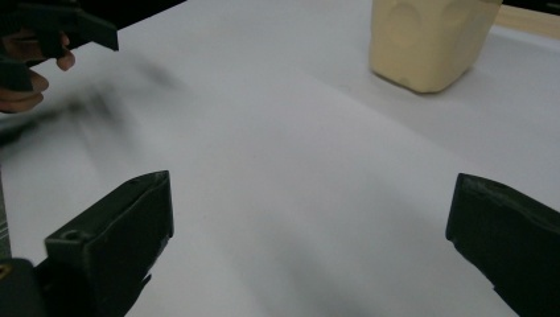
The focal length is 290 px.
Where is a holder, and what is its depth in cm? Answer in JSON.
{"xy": [427, 41], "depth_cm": 22.4}
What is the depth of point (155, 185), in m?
0.076
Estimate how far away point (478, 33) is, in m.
0.236
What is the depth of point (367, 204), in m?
0.204
